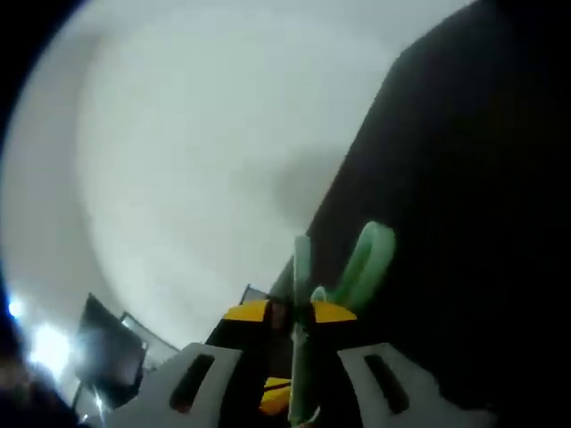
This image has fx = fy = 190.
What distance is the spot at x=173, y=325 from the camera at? 1151 mm
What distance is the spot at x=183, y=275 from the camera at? 781 mm
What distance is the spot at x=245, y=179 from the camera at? 534 mm
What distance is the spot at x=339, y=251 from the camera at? 252 mm
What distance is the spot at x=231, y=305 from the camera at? 825 mm
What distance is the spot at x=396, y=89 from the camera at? 236 mm
